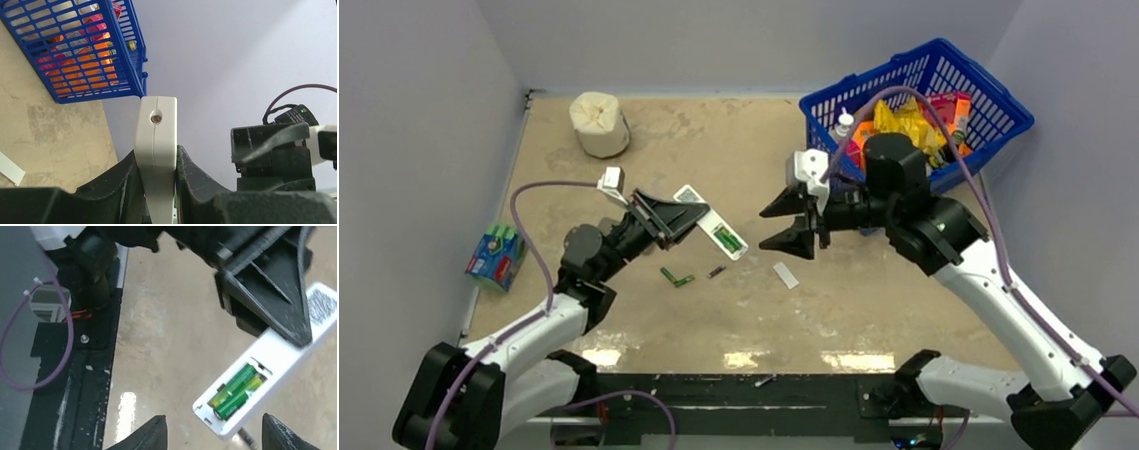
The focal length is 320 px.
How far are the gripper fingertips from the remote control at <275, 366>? approx. 4.1 inches
